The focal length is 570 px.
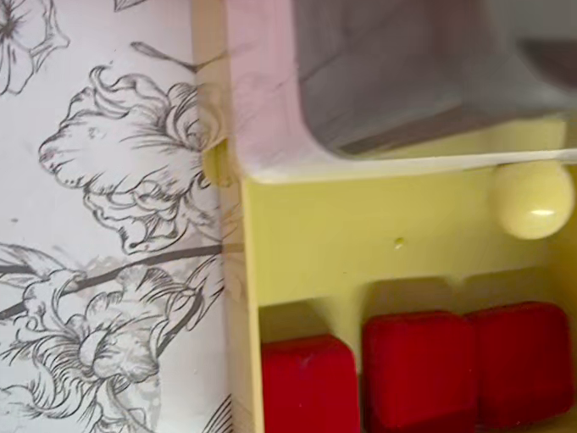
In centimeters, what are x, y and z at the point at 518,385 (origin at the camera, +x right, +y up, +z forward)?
(11.8, -8.0, 29.6)

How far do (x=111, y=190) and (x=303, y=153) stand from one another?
0.144m

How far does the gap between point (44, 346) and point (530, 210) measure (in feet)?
0.671

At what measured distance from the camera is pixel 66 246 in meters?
0.256

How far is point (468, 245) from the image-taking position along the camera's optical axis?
1.036ft

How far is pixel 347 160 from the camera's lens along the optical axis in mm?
140

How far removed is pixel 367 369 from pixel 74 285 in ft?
0.472

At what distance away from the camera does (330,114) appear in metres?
0.123

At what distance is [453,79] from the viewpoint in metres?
0.078

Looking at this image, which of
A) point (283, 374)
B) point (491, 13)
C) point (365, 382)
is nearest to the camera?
point (491, 13)

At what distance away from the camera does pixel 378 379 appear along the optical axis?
280 millimetres

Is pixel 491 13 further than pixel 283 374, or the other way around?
pixel 283 374

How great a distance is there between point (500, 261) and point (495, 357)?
0.053m

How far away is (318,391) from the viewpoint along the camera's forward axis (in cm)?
26.2

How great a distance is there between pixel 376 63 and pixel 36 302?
205mm

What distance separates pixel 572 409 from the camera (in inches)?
12.11

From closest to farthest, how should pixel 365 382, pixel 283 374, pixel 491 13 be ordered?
pixel 491 13
pixel 283 374
pixel 365 382

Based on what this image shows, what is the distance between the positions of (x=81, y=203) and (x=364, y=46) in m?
0.188

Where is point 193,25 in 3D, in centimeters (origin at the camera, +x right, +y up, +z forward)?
(-4.6, 8.7, 27.1)

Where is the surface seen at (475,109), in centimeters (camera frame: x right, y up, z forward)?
(2.6, 1.4, 7.8)

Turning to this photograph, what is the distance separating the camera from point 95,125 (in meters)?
0.259

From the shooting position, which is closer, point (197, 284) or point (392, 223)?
point (197, 284)
